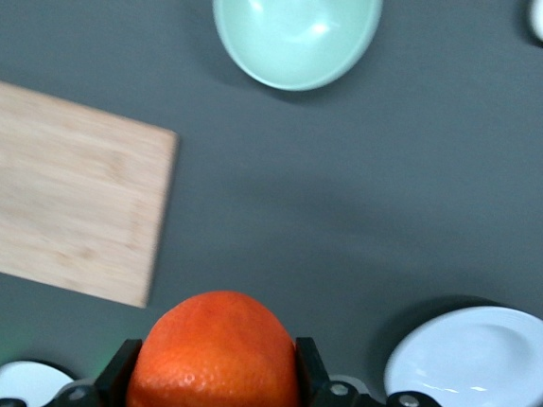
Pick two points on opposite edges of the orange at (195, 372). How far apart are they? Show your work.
Actual span ≈ 5.8 cm
Edges: (132, 372), (296, 372)
Span in pixels = 296 - 132 = 164 px
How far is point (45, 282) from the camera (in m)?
0.48
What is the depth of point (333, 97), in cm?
38.1
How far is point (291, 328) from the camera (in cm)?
50.8
